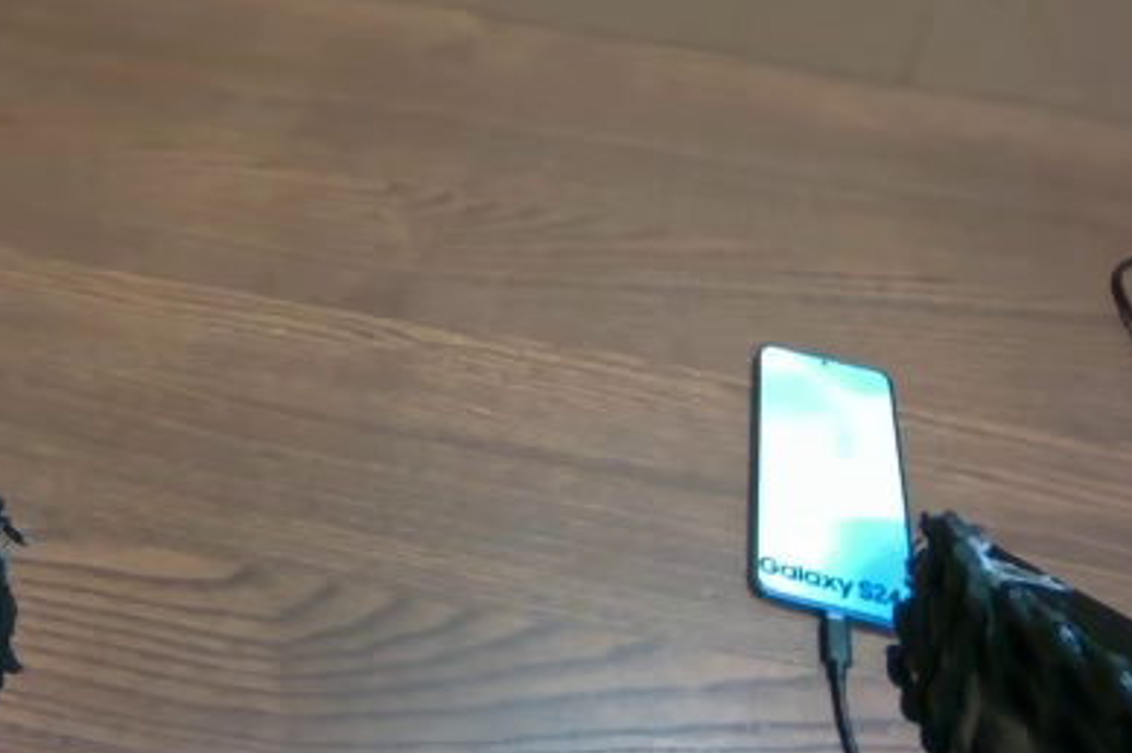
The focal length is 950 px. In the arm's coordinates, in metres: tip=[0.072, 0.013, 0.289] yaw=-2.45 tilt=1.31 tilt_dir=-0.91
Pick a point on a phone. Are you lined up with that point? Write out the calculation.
Phone: at (832, 544)
Going straight down, the gripper lands: below the picture
Gap right in the picture ≈ 0.216 m
Gap up in the picture ≈ 0.194 m
Picture right, in the arm's axes = (cos(yaw), sin(yaw)) = (cos(-2.45), sin(-2.45)) = (-0.770, -0.638)
Picture up, in the arm's axes = (-sin(yaw), cos(yaw)) = (0.638, -0.770)
Move = gap right × picture right + gap up × picture up = 0.216 × (-0.770, -0.638) + 0.194 × (0.638, -0.770) = (-0.043, -0.287) m
New position = tip + move = (0.072, 0.013) + (-0.043, -0.287) = (0.029, -0.274) m
Length of the move = √((-0.043)² + (-0.287)²) = 0.290 m
Lined up (within 0.02 m)? 0.290 ≥ 0.02, so no
